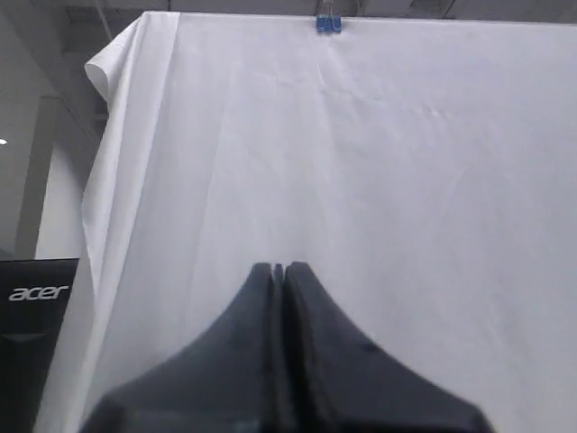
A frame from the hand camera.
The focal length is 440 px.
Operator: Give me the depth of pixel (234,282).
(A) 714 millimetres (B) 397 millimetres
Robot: A
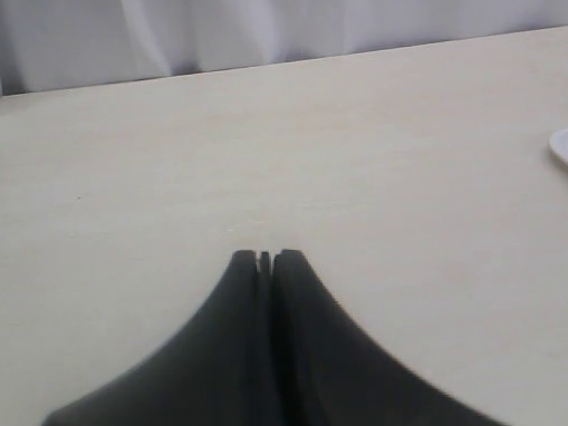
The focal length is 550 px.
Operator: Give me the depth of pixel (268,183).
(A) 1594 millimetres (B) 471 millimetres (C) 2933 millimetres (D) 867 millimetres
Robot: B
